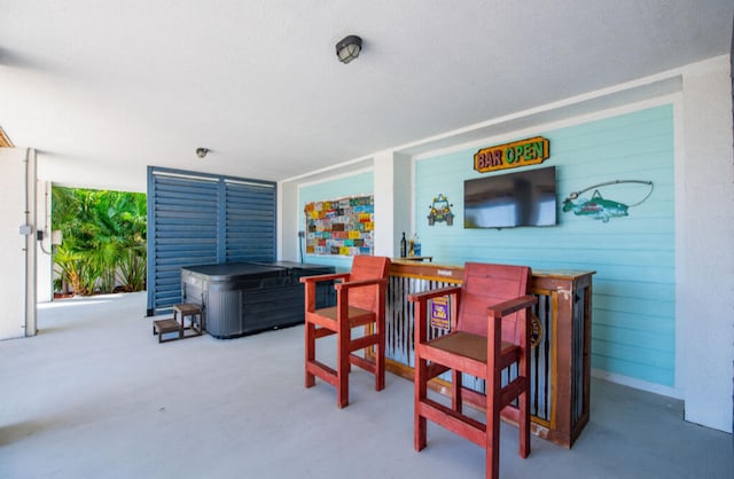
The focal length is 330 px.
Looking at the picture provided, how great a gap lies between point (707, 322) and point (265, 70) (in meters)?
3.50

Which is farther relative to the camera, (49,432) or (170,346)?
(170,346)

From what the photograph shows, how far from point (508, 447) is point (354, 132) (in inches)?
126

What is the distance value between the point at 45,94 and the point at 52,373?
249 centimetres

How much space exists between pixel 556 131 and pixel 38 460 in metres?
4.63

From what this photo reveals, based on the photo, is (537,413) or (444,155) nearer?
(537,413)

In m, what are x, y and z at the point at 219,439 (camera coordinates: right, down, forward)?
(-0.92, 1.25, 2.07)

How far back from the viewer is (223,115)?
3.27 meters

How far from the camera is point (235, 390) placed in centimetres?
273

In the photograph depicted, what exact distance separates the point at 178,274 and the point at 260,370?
3390mm

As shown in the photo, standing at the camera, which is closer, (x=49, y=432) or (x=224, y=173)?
(x=49, y=432)

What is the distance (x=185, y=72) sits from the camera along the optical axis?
2.42 meters

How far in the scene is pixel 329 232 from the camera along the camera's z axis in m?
6.05

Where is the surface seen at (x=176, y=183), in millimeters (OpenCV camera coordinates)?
(-3258, -949, 5664)

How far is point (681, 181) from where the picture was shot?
2.60 metres

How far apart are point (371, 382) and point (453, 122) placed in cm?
267

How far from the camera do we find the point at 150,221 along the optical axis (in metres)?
5.38

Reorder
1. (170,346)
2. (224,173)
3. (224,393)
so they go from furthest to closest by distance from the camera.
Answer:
(224,173) → (170,346) → (224,393)

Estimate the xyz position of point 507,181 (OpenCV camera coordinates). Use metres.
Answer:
(1.49, -0.61, 3.52)

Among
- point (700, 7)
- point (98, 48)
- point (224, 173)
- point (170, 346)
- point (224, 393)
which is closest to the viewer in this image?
point (700, 7)

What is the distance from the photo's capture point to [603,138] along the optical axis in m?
3.01

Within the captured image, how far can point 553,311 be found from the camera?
2.04 m

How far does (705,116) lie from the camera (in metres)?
2.24
